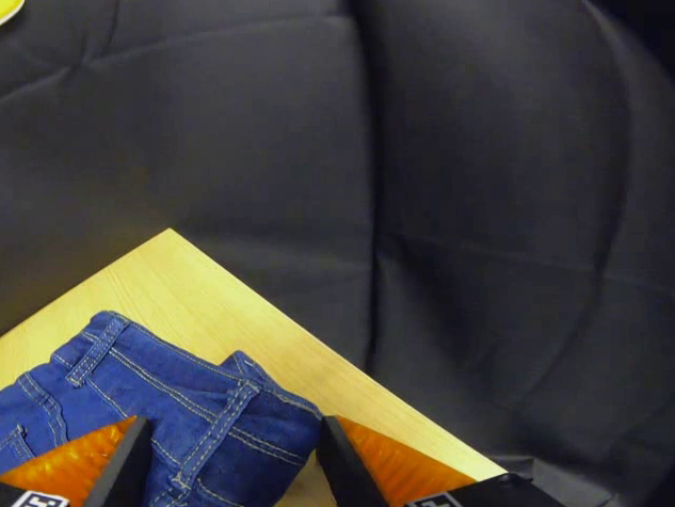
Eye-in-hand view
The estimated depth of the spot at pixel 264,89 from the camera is 34.4 centimeters.
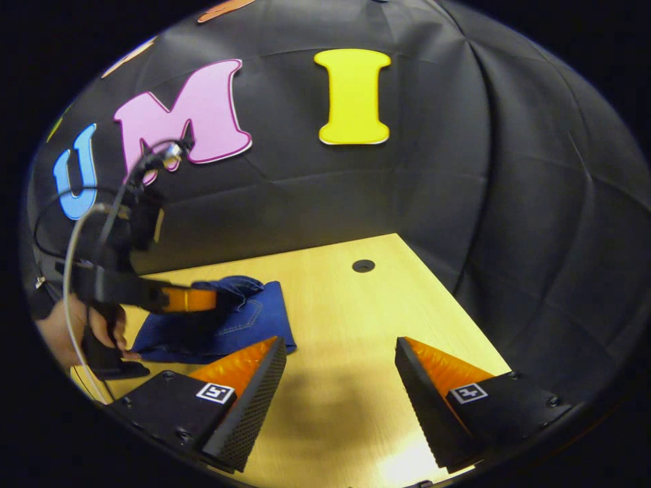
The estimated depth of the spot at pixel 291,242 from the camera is 60.1 centimeters.
